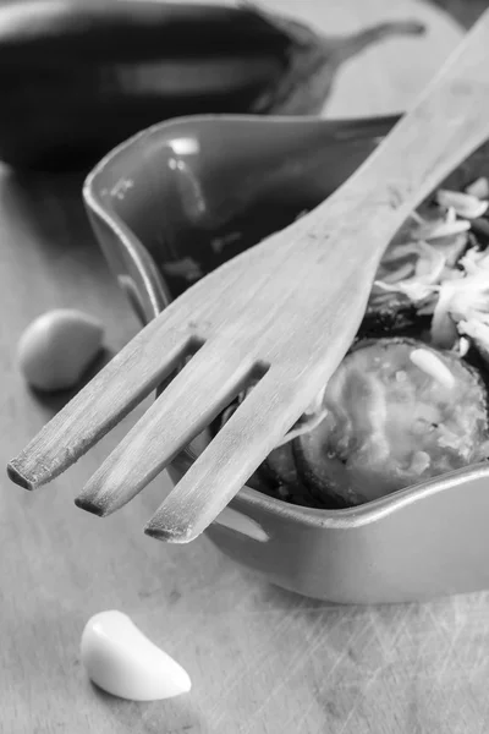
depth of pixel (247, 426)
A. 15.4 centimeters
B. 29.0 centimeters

B

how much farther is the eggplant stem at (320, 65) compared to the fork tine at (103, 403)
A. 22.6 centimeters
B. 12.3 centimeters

A

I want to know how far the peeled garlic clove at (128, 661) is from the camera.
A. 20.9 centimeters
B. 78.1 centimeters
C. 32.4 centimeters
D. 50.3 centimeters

C

